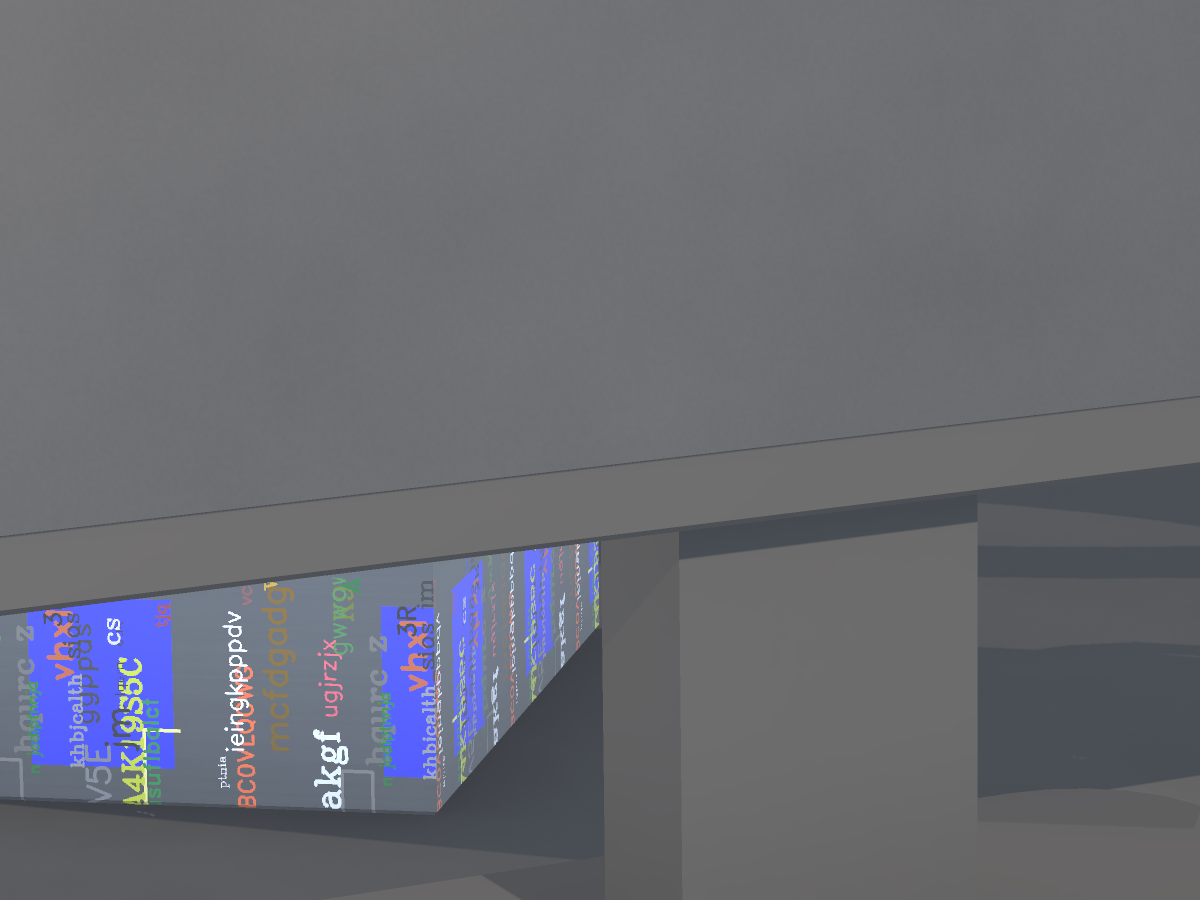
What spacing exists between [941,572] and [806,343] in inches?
2.07

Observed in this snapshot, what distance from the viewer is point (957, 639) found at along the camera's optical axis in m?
0.906

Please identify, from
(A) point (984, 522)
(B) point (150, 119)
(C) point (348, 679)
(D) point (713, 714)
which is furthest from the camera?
(A) point (984, 522)

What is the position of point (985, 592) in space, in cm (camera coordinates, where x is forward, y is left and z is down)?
(122.4, -8.3, 3.1)

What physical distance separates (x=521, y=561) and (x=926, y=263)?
0.805 ft

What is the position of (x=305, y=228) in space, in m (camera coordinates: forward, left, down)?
(0.826, 0.043, -0.032)

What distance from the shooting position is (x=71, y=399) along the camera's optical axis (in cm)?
81.2

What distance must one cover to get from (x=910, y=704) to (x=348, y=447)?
0.118 m

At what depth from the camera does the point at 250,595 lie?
1.038 m

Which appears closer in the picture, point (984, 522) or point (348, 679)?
point (348, 679)

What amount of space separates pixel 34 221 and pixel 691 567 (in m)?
0.131

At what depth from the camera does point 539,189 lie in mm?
844

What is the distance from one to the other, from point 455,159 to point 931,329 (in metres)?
0.090

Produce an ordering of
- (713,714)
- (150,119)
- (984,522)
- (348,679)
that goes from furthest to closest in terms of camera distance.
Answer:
(984,522), (348,679), (713,714), (150,119)

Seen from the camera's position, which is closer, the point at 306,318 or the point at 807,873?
the point at 306,318

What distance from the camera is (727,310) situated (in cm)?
86.3

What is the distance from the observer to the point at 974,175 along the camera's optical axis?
2.891 ft

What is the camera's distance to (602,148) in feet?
2.782

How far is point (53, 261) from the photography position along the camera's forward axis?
80.7 centimetres

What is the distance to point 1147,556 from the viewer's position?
1259 millimetres

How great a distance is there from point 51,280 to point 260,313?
0.034m

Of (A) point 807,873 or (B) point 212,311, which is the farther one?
(A) point 807,873

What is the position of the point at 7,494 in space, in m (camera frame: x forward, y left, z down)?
(0.809, 0.085, 0.006)
